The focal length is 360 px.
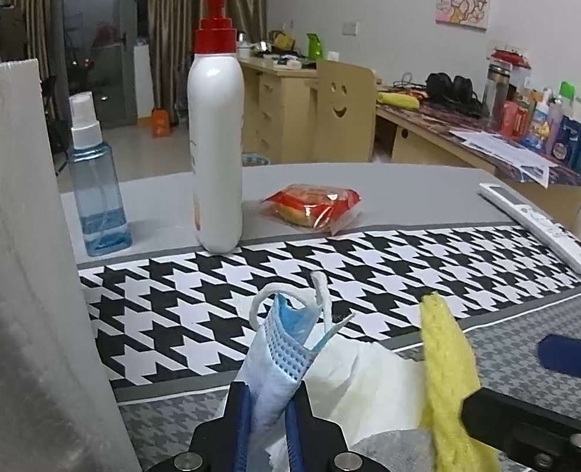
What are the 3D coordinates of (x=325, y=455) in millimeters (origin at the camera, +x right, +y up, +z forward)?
(9, -52, 75)

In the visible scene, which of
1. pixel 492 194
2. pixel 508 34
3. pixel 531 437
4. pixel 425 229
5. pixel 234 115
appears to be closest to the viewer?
pixel 531 437

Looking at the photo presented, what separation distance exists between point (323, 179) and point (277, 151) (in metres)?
1.462

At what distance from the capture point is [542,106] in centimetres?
88.1

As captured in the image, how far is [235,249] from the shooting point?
0.916 feet

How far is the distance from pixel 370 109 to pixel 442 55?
2.420 feet

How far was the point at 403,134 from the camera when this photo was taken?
89.6 centimetres

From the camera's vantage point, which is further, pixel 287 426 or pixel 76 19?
pixel 76 19

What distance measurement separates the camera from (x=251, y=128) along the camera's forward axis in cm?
240.5

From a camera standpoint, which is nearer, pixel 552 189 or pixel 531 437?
pixel 531 437

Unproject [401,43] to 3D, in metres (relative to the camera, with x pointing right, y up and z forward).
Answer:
(0.556, 0.984, 1.565)

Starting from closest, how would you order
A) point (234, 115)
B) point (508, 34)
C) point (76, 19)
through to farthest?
point (234, 115), point (508, 34), point (76, 19)

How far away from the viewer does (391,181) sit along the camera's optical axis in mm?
433

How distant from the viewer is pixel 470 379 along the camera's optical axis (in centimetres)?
13.0

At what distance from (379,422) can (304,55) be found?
286.2 cm

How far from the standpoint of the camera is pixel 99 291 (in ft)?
0.739

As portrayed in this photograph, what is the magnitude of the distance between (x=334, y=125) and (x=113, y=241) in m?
1.012

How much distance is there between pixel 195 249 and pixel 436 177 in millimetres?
351

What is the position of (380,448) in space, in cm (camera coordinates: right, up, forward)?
(3.6, -8.0, 11.8)

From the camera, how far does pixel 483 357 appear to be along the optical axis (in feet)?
0.664

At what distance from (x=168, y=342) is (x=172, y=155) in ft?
8.570

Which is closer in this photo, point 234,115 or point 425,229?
point 234,115

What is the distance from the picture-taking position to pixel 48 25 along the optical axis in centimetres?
244.8
